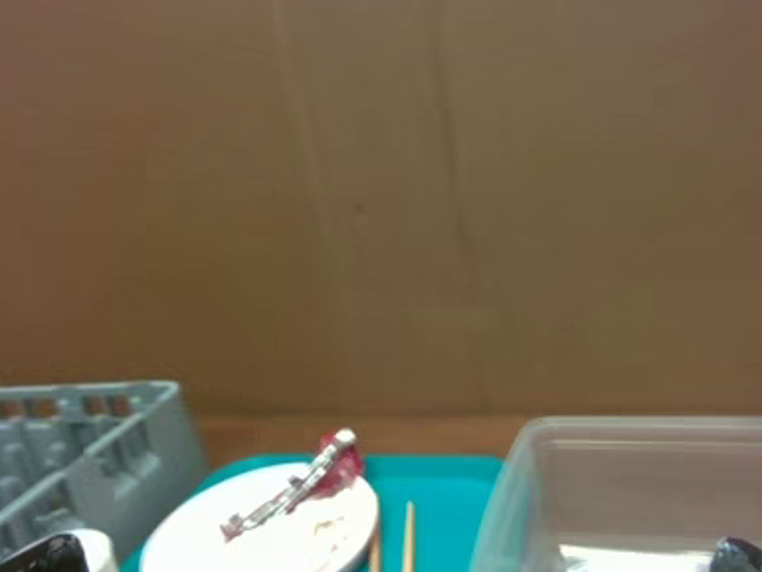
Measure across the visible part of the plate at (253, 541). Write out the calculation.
Actual size ≈ 18.3 cm
Endpoints: (140, 569), (377, 511)
Apparent size = sqrt((377 - 140)^2 + (569 - 511)^2) = 244 px
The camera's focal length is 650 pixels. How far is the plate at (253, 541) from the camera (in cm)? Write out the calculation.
Distance from the camera = focal length * actual size / apparent size = 650 * 18.3 / 244 = 48.8 cm
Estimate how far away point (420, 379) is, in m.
0.685
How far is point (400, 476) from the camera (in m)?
0.576
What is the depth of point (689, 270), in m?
0.559
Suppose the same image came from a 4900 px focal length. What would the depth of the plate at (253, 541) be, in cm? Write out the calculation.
Distance from the camera = focal length * actual size / apparent size = 4900 * 18.3 / 244 = 367.5 cm
